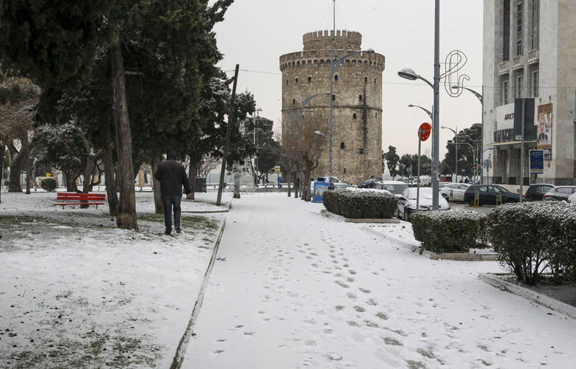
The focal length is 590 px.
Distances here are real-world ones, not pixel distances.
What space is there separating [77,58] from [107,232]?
22.3 feet

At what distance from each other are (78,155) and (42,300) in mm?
34909

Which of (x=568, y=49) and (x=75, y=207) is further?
(x=568, y=49)

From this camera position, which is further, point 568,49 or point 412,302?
point 568,49

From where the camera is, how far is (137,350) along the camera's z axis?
5.19m

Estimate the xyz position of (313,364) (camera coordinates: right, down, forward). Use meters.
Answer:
(0.22, 1.56, 5.11)

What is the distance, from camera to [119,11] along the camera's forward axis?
10.2 metres

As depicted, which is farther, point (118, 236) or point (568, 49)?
point (568, 49)

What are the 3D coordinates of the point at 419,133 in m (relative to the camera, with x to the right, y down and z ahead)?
(3.92, -1.51, 17.67)

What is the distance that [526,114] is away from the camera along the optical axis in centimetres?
1391

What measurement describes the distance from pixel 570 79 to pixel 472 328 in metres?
46.3

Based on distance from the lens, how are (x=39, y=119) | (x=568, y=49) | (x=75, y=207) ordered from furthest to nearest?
(x=568, y=49) > (x=75, y=207) > (x=39, y=119)

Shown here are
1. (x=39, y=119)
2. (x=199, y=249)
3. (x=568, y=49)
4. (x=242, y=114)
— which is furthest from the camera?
(x=568, y=49)

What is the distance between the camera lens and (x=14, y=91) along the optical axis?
71.1 ft

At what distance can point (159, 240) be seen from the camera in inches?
480

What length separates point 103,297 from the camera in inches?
276

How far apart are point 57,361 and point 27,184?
34.8 metres

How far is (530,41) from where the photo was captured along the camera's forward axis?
52188 mm

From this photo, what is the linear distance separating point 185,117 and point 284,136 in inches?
1295

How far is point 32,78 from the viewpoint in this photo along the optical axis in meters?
6.94

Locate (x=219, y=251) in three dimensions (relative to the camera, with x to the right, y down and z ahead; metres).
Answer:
(-1.48, 1.44, 12.77)

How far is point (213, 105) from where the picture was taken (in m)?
25.2

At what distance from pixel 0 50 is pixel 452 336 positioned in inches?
218
